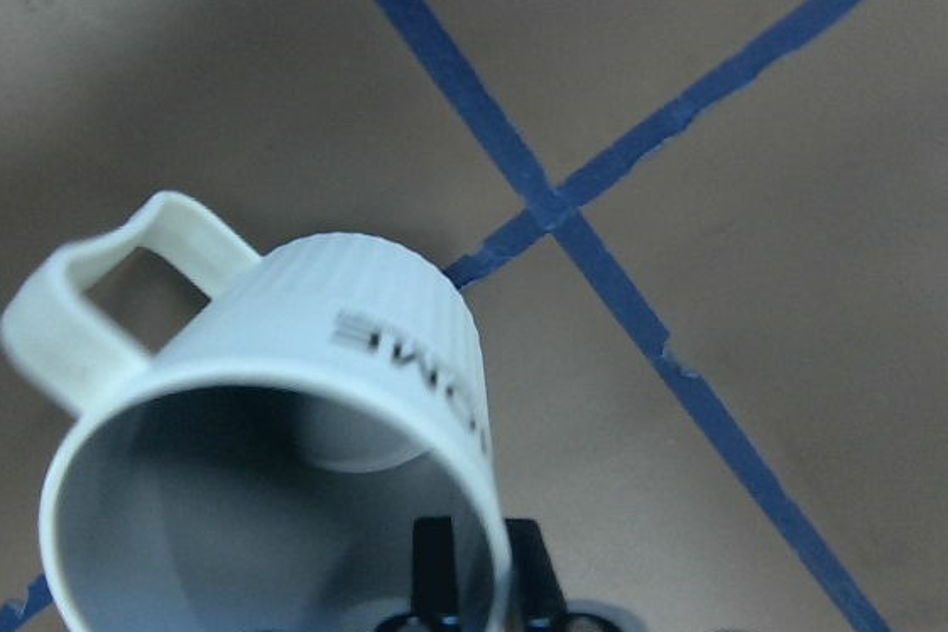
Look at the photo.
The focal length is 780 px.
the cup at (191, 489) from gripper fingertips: 7.5cm.
